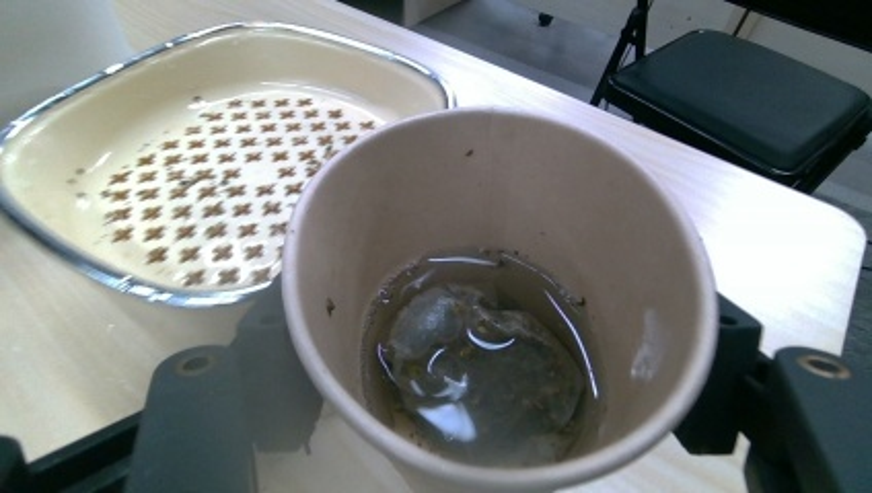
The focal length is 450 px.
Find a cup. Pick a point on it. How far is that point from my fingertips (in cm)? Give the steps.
Where the fingertips would meet: pixel (470, 271), depth ≈ 11.2 cm
Cup: pixel (469, 177), depth ≈ 11.0 cm
Forward = object depth - fingertip depth = 11.0 - 11.2 = -0.2 cm
Right of the fingertips ≈ 0.0 cm
Down from the fingertips ≈ -2.3 cm
Distance = √(forward² + right² + down²) = √((-0.2)² + 0.0² + (-2.3)²) = 2.3 cm
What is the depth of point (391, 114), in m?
0.205
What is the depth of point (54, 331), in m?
0.249
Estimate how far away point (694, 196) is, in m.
0.333
